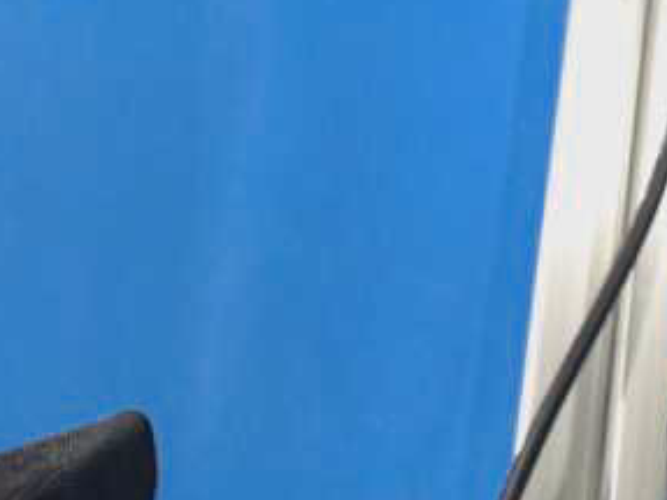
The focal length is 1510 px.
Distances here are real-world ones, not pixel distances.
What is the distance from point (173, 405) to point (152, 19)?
0.097m

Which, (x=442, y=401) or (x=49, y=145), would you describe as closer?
(x=442, y=401)

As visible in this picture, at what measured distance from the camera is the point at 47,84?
35.6 centimetres

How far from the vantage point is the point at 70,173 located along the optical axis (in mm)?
345

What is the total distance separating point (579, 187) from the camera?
0.302 metres

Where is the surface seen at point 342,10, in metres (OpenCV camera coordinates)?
(0.002, -0.055, 0.357)

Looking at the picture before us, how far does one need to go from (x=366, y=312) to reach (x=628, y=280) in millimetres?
59

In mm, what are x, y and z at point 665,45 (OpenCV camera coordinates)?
(69, -42, 313)

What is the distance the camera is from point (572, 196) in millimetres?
301

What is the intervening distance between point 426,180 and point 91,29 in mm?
89

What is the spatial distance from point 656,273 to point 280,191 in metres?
0.089

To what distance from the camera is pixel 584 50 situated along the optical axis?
313 mm

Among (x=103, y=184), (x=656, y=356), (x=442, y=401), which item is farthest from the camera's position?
(x=103, y=184)

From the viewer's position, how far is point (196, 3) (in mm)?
362

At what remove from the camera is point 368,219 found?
332 millimetres

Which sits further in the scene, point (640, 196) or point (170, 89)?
point (170, 89)

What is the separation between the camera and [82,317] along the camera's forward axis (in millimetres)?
329

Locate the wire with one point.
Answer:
[577,354]
